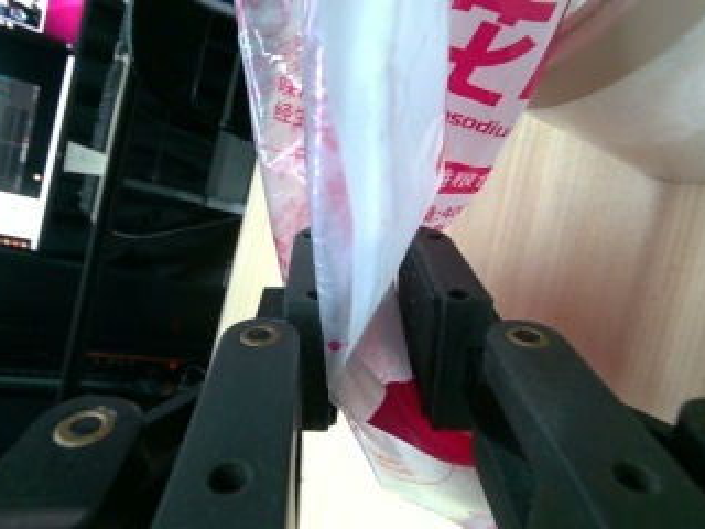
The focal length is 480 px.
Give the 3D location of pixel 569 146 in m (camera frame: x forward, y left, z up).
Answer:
(0.199, -0.089, 0.049)

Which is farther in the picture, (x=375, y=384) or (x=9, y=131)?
(x=9, y=131)

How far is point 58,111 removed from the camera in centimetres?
162.8

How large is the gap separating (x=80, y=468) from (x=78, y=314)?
1.320m

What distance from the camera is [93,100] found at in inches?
65.76

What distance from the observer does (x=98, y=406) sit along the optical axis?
0.196 feet

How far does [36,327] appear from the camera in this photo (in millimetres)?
1765

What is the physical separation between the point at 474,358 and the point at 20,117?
6.484ft

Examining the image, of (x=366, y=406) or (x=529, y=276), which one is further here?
(x=529, y=276)

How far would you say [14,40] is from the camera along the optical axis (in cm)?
156.3

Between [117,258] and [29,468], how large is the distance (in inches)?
78.72

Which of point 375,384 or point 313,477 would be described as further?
point 313,477

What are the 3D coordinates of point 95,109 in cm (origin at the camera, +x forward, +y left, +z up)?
(167.3, 91.9, 55.7)

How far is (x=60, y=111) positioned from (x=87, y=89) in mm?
120

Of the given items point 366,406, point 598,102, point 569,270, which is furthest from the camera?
point 569,270

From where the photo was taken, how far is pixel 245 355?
0.220ft

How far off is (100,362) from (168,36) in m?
1.285

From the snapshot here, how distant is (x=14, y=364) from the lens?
175.1 centimetres

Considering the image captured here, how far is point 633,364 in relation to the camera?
6.46 inches

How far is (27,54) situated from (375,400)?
2004 mm

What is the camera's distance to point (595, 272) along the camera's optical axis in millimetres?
181

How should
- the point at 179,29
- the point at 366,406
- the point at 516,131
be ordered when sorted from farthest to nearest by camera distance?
the point at 179,29 → the point at 516,131 → the point at 366,406

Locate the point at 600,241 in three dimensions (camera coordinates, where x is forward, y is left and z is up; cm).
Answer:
(18.1, -9.3, 0.9)
